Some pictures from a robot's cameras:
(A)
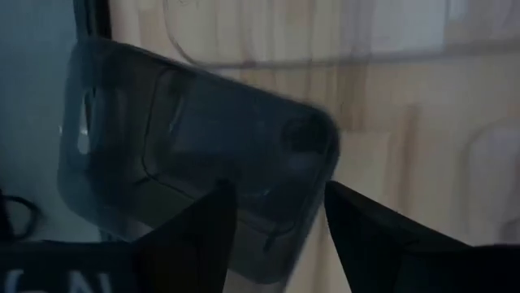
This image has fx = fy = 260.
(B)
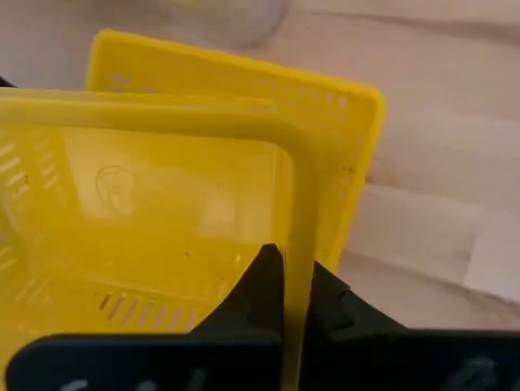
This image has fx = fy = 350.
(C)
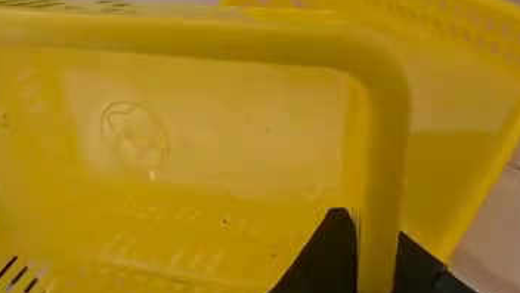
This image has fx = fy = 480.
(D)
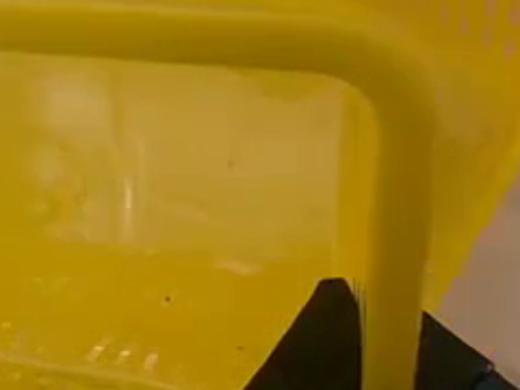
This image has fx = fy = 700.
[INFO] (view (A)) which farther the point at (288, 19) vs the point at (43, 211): The point at (43, 211)
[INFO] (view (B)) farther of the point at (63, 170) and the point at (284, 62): The point at (284, 62)
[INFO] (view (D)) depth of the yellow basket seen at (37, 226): 15 cm
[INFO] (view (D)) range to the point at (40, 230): 15 cm
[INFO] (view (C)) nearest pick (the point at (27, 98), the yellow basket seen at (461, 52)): The point at (27, 98)
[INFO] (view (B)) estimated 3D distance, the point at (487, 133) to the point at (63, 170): 21 cm
